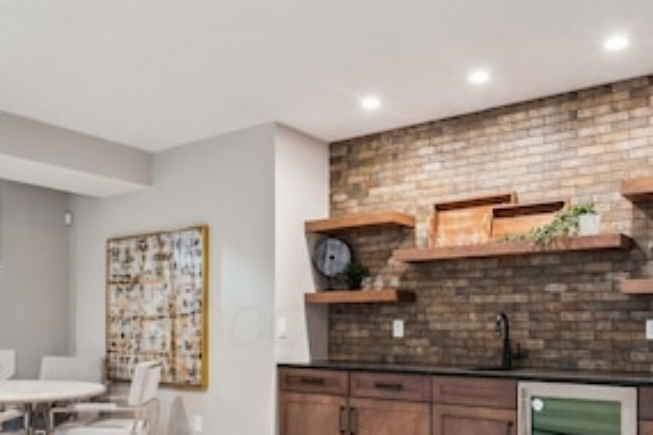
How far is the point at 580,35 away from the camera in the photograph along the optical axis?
3.60 metres

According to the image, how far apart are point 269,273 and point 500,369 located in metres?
1.78

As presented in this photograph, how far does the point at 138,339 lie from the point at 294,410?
1.80 metres

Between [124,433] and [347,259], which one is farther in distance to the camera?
[347,259]

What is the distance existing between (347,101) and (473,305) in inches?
64.0

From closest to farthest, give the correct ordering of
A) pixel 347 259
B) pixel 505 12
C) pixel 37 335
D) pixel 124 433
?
pixel 505 12 < pixel 124 433 < pixel 347 259 < pixel 37 335

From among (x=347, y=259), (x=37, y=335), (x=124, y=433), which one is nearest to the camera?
(x=124, y=433)

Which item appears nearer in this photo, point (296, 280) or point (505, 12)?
point (505, 12)

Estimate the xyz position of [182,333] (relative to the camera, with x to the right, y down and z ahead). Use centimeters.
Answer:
(-118, 96, 533)

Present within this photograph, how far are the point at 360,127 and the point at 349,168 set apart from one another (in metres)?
0.40

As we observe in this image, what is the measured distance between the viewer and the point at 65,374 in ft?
18.0

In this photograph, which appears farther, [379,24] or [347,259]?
[347,259]

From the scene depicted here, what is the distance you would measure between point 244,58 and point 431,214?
1.72 m

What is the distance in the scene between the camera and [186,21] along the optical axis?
3484 millimetres

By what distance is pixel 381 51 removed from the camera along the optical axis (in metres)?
3.82

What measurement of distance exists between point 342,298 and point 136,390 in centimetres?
159

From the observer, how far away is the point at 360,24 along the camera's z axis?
350 centimetres

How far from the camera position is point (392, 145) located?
5.20 m

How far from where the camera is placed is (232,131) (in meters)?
5.26

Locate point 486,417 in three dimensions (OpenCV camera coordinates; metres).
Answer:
(0.94, 1.17, 3.72)

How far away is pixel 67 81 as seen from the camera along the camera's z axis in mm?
4277

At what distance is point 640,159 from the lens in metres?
4.08

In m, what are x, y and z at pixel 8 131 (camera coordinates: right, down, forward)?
(-2.24, -0.57, 4.85)
